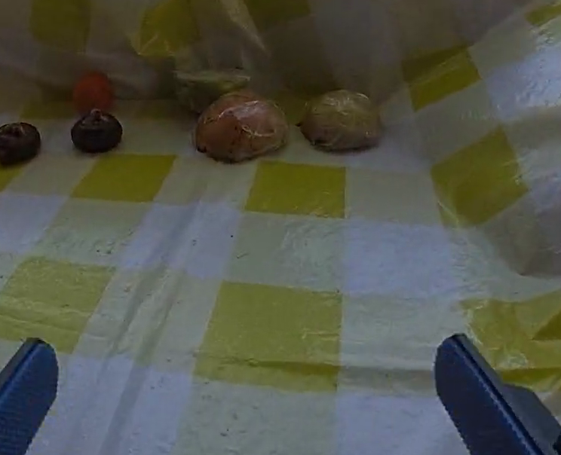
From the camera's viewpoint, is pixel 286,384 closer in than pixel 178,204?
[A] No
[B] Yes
[B] Yes
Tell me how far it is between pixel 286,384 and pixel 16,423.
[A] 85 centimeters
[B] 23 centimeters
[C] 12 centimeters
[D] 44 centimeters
[C] 12 centimeters
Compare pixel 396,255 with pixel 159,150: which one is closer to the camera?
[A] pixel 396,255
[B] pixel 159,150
[A] pixel 396,255
